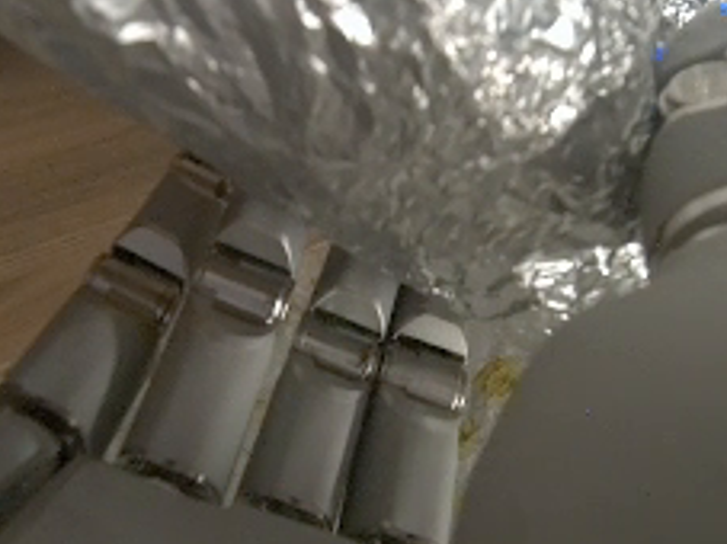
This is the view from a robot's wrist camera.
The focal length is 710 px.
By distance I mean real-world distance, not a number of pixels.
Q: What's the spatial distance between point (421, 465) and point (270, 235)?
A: About 43 millimetres
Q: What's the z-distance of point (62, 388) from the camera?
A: About 92 millimetres
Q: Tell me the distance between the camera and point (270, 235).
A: About 120 millimetres
